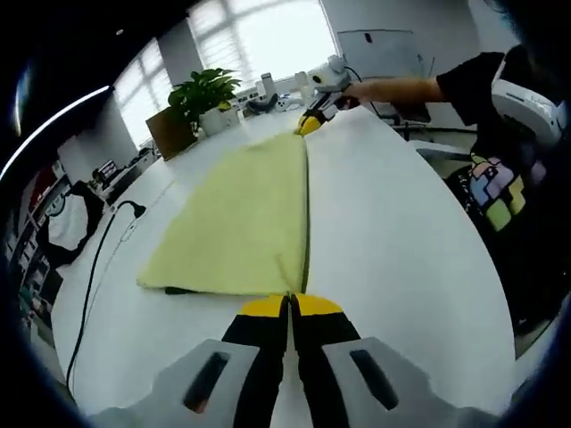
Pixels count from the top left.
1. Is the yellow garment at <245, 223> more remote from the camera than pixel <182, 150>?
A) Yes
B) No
B
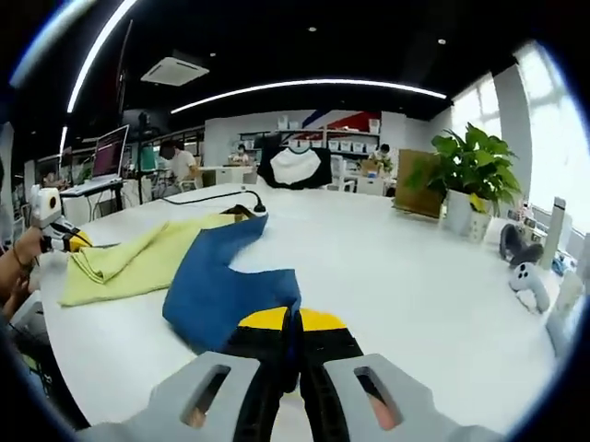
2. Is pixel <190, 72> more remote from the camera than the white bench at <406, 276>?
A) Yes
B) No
A
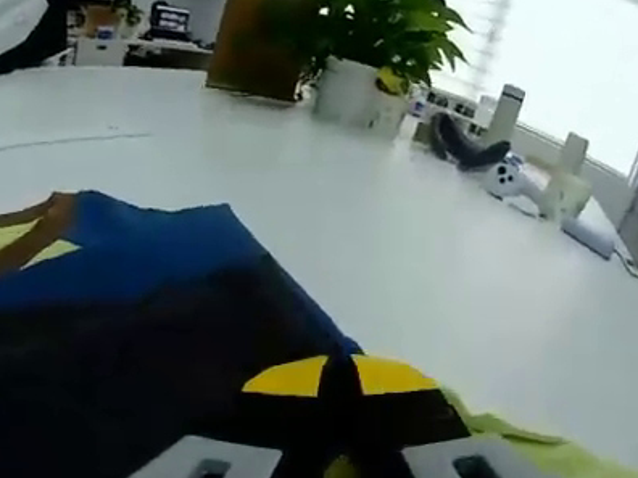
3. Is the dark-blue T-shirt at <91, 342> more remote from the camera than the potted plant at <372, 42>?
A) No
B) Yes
A
